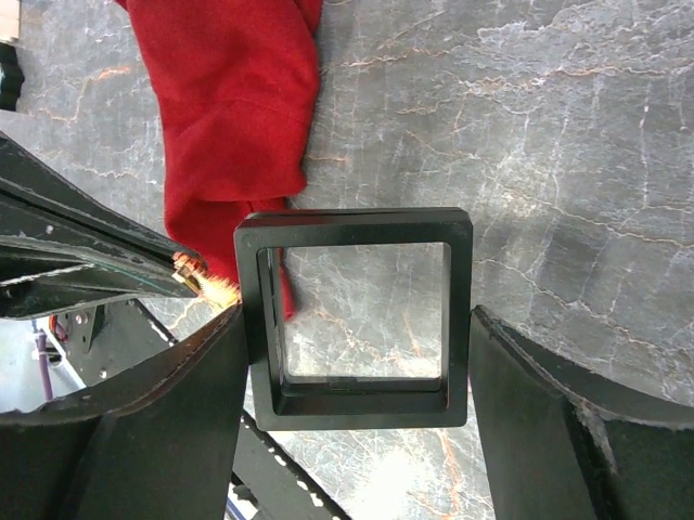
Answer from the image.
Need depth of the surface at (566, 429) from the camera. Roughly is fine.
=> 7 centimetres
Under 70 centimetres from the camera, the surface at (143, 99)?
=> yes
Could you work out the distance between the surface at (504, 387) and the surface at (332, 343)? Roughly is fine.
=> 16 centimetres
